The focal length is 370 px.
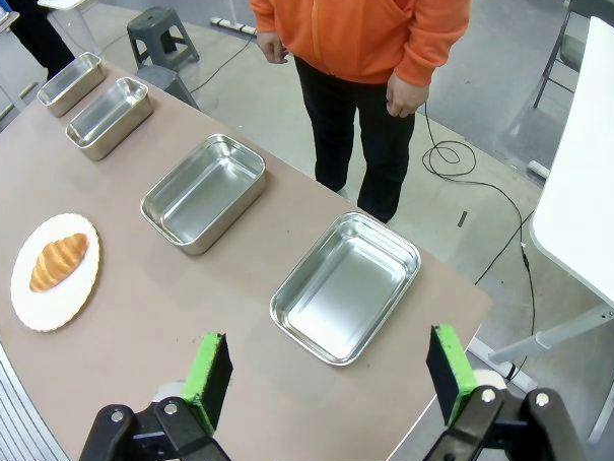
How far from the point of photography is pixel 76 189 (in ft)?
2.06

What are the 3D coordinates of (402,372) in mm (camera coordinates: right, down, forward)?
(123, 182, 438)

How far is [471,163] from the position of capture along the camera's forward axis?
5.424ft

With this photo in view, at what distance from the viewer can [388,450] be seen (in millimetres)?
393

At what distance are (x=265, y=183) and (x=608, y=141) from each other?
738 millimetres

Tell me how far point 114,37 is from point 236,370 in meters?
3.16

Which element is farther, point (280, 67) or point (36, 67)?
point (36, 67)

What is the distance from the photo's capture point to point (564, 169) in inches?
22.32

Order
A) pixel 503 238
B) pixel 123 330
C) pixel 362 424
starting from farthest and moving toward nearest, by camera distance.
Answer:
pixel 503 238
pixel 123 330
pixel 362 424

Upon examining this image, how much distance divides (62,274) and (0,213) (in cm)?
32.8

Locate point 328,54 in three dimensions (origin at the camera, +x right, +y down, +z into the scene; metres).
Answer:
(0.044, -0.369, 0.709)

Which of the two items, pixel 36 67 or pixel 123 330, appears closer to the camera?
pixel 123 330

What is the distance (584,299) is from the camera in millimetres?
1282

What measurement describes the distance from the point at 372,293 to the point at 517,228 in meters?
1.31

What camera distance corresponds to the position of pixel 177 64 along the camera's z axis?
2174 mm

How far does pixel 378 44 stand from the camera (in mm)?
651

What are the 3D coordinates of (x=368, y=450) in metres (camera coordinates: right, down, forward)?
(0.077, 0.273, 0.395)

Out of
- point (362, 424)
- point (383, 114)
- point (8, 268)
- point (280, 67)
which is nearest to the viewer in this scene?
point (362, 424)

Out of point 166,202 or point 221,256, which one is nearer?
point 221,256

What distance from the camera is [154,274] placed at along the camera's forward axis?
0.53 meters

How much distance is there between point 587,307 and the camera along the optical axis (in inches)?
49.72

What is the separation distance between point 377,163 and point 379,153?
6.2 centimetres

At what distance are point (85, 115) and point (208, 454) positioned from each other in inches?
31.67
